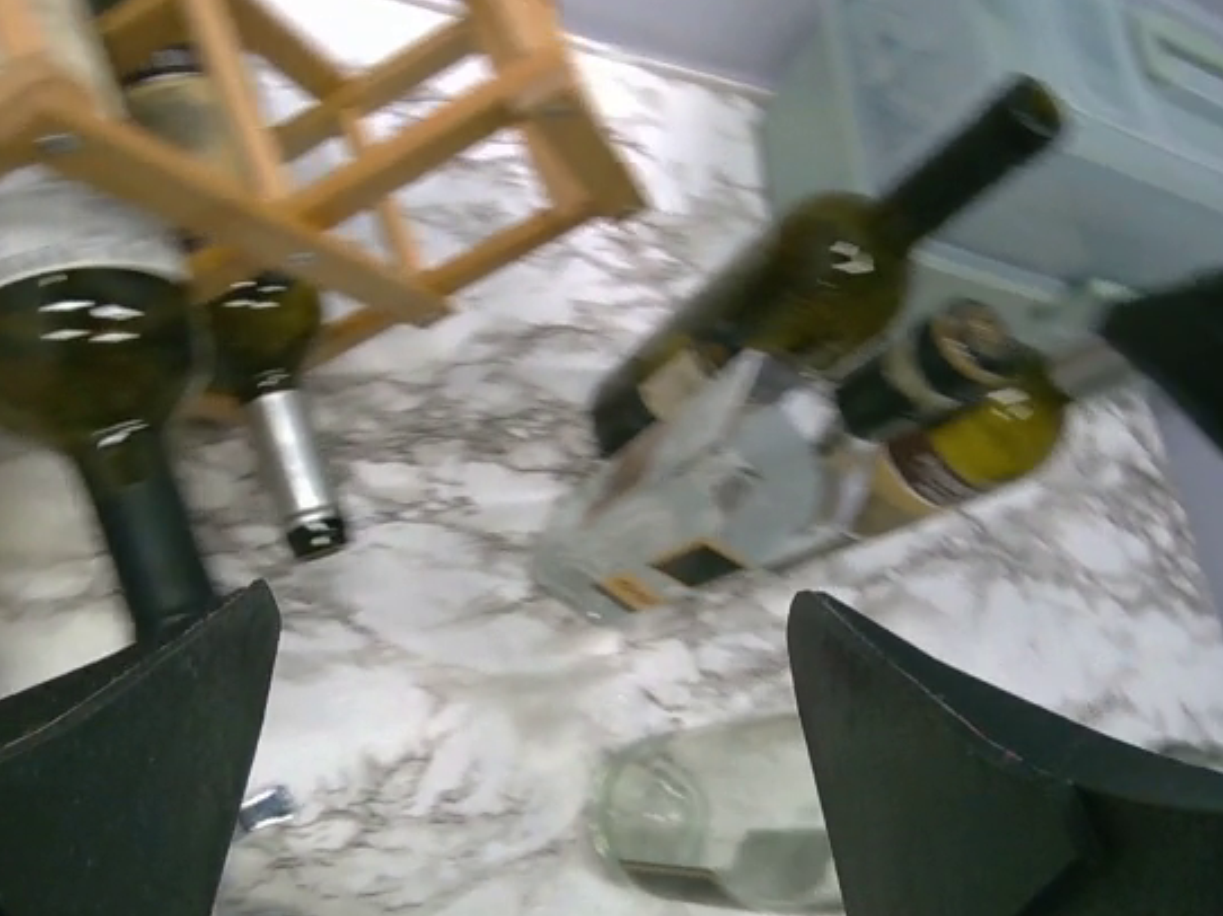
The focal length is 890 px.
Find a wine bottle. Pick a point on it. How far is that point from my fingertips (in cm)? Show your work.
Where the fingertips would meet: at (531, 610), depth ≈ 14.9 cm
Wine bottle: at (813, 289), depth ≈ 37.6 cm
Ahead = object depth - fingertip depth = 37.6 - 14.9 = 22.7 cm
Right of the fingertips ≈ 11.0 cm
Down from the fingertips ≈ -10.8 cm
Straight-line distance = √(ahead² + right² + down²) = √(22.7² + 11.0² + (-10.8)²) = 27.4 cm
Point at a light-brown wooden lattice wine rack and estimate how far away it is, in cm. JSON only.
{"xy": [30, 116], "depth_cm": 21.2}
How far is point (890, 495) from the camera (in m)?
0.441
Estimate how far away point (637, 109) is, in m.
0.649
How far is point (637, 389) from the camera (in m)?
0.487
